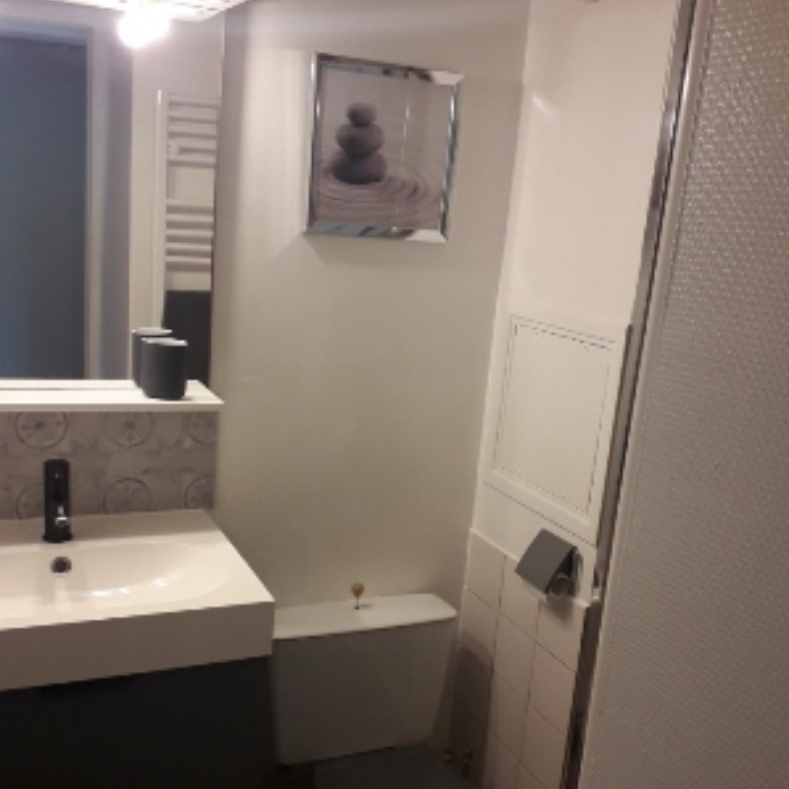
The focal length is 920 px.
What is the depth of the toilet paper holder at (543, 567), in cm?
195.2
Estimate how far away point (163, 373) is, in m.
1.750
